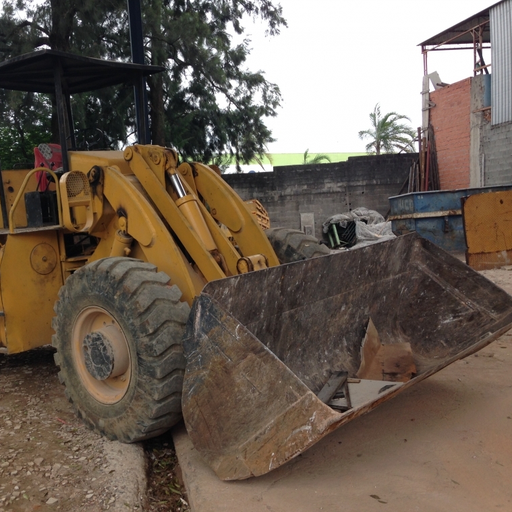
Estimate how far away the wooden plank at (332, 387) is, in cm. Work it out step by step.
Edge pixels: (345, 371), (320, 399)
Physical size ≈ 25.4 cm
Apparent size = √((345 - 320)² + (399 - 371)²) = 38 px
Focal length ≈ 580 px
Distance from the camera = focal length × physical size / apparent size = 580 × 25.4 / 38 = 387.7 cm
